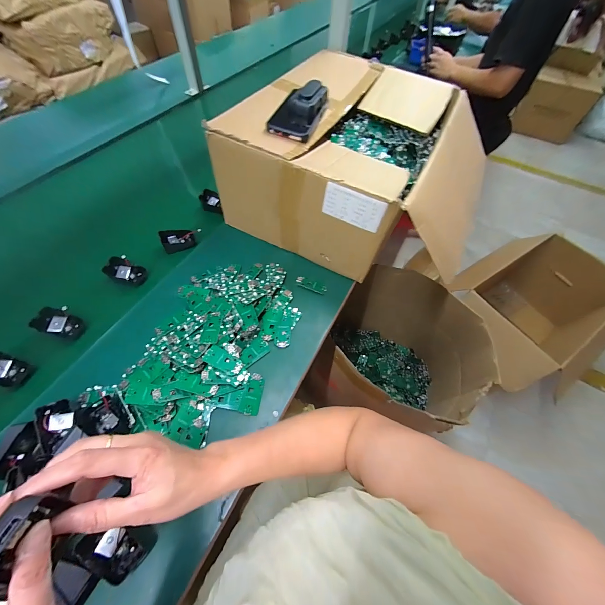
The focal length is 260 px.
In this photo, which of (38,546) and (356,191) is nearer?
(38,546)

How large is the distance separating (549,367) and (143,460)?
1207 millimetres

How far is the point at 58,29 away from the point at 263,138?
6.007ft

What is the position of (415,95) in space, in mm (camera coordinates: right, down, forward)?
(265, -483, 616)

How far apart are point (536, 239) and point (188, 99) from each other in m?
1.684

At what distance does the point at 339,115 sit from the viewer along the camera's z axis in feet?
1.779

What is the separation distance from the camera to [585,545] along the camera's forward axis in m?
0.140

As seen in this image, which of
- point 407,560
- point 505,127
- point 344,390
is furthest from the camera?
point 505,127

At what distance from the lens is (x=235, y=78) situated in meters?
1.190

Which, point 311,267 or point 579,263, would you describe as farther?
point 579,263

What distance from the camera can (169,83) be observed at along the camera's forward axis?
41.18 inches

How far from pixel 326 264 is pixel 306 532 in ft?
1.453

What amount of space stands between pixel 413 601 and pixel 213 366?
0.361 m

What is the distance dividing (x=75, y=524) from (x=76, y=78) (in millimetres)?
2166

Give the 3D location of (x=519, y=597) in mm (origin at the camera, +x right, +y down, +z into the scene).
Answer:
(109, 149, 133)

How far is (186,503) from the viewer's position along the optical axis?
0.725ft

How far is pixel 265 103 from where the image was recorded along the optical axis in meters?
0.545

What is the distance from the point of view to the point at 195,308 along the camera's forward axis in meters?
0.504

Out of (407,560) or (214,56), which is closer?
(407,560)

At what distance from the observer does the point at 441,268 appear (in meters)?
0.453

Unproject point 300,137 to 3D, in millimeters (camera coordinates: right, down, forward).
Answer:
(-3, -293, 467)

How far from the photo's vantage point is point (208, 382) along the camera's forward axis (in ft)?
1.384

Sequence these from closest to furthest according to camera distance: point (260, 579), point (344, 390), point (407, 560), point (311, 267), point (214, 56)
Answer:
point (407, 560) < point (260, 579) < point (311, 267) < point (344, 390) < point (214, 56)
